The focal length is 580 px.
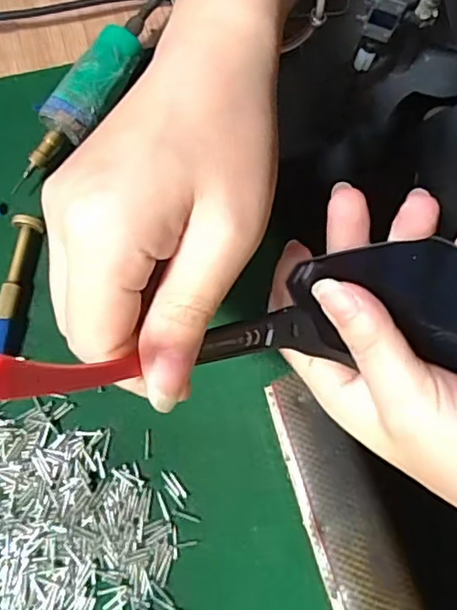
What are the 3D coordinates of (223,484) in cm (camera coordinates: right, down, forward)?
(-0.3, 7.4, 26.7)

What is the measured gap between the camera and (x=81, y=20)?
324 mm

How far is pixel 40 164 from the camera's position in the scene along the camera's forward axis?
0.283 meters

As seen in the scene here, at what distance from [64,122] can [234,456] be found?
0.584 feet

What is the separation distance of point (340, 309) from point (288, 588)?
0.406 feet

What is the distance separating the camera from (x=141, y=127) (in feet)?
0.512

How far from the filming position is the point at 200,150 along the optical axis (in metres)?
0.155

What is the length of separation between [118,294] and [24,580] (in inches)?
5.97

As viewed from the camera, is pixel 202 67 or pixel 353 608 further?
pixel 353 608

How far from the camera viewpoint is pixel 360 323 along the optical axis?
0.693 feet

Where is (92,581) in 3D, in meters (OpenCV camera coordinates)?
(-0.055, 0.108, 0.251)

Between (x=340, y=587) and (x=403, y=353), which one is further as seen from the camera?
(x=340, y=587)

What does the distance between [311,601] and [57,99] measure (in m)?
0.254

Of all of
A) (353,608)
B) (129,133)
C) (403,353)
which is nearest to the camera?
(129,133)

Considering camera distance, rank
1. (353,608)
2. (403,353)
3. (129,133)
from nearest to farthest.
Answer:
(129,133)
(403,353)
(353,608)

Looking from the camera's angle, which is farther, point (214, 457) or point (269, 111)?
point (214, 457)

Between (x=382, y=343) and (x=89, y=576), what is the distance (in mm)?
151

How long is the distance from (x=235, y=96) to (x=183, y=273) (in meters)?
0.053

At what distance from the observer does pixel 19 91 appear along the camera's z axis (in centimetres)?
30.7

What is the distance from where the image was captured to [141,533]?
10.14 inches

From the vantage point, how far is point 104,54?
11.13 inches

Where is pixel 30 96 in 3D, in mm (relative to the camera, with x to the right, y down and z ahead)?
(-111, -118, 305)

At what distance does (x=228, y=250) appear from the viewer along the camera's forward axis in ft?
0.541
